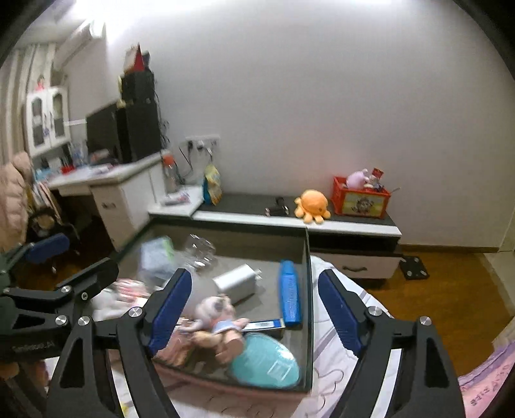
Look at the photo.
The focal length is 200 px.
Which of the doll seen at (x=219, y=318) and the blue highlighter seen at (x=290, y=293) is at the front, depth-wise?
The doll is closest.
